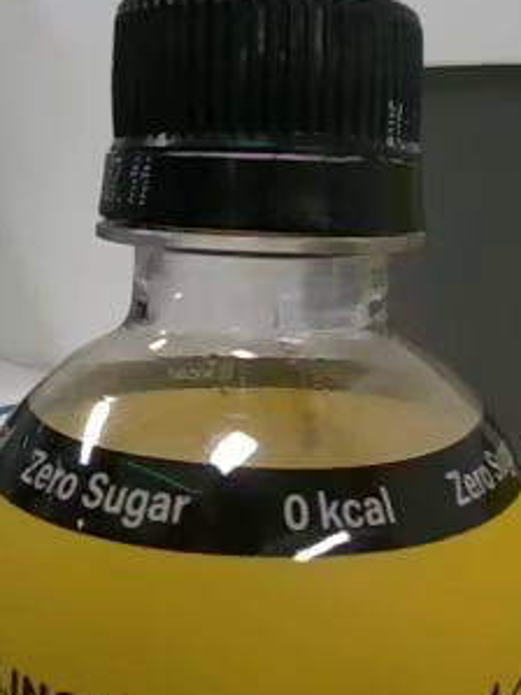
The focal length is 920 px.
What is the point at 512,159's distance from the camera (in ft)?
1.03

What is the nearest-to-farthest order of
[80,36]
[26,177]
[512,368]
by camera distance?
[512,368] → [80,36] → [26,177]

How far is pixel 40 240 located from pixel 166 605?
73.4 cm

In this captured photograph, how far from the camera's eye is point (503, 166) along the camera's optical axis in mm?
315

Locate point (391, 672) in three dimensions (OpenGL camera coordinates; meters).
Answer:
(0.010, -0.025, -0.070)

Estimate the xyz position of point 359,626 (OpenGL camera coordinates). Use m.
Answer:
(0.008, -0.021, -0.069)

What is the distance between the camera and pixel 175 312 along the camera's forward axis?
8.5cm

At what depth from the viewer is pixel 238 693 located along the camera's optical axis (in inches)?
2.68

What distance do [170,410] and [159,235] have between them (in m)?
0.02

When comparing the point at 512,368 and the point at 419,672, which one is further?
the point at 512,368

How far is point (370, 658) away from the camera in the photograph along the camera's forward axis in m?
0.07

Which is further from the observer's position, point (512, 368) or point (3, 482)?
point (512, 368)

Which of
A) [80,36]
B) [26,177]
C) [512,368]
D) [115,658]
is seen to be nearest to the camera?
[115,658]

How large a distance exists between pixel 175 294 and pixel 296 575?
0.03m

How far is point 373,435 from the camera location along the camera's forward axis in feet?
0.25

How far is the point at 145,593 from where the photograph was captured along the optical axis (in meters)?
0.07

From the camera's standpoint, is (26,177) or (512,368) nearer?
(512,368)

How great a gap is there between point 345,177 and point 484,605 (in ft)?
0.12

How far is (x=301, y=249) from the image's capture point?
81 millimetres

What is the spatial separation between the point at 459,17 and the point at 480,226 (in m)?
0.22

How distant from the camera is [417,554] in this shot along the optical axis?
73 mm

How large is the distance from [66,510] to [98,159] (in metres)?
0.66

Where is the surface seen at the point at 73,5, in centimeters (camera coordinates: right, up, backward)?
(-14.1, 25.8, -69.4)
